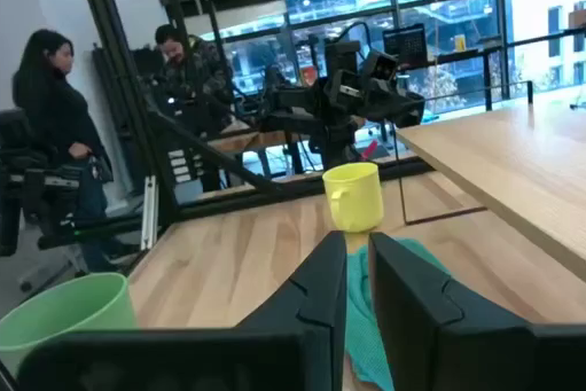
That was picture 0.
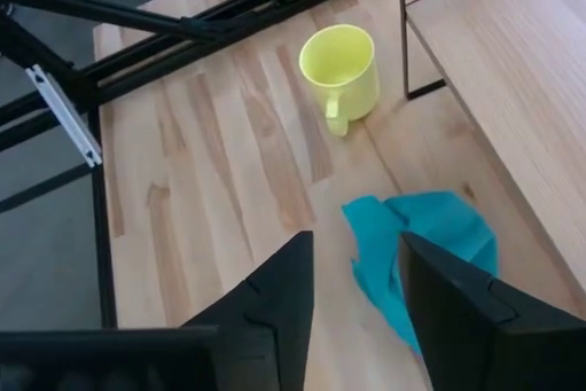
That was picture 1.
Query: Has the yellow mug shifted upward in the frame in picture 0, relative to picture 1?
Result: no
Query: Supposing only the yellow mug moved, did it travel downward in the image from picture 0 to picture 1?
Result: no
